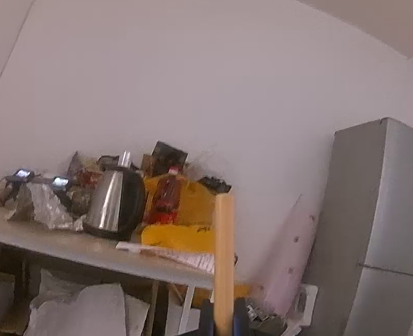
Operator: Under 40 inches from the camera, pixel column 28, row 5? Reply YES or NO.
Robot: NO
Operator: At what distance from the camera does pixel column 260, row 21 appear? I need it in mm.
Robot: 2297 millimeters
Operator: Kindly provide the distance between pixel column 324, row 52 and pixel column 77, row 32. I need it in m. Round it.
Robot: 1.88 meters
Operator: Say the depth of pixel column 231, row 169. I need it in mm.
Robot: 2097 millimeters
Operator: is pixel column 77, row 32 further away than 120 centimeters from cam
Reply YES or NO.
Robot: YES
